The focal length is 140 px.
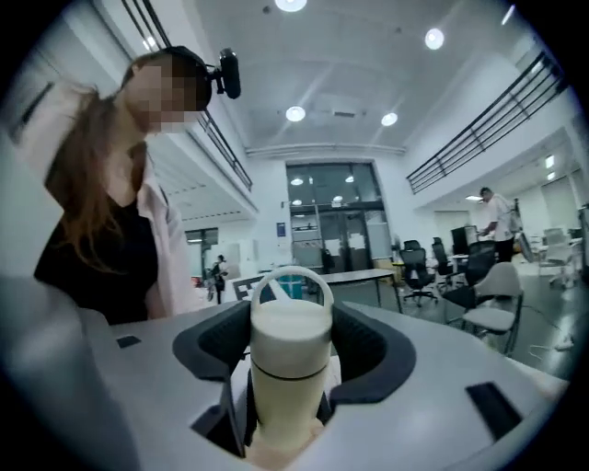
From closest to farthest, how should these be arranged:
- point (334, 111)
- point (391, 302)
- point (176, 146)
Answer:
point (176, 146) < point (391, 302) < point (334, 111)

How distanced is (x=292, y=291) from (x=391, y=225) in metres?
3.901

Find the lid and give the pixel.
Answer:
(290,321)

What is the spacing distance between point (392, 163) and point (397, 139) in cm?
97.1

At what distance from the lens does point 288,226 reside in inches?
173.08

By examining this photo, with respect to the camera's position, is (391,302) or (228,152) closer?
(391,302)

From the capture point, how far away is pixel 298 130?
160.20 inches

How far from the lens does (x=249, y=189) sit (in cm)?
434.5

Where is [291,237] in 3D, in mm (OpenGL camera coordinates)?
(-29, -124, -4335)

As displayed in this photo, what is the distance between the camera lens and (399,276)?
3.398m

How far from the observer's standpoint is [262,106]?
3172 millimetres

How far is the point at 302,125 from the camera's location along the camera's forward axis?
3.898 meters

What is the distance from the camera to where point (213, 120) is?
6.848 feet

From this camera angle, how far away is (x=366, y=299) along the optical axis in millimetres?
2635

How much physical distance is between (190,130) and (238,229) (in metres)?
3.366

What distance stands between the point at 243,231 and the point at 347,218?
3493 millimetres

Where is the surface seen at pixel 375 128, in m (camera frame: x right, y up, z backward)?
(2.948, 3.722, -3.776)

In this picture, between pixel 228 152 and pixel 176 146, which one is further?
pixel 228 152
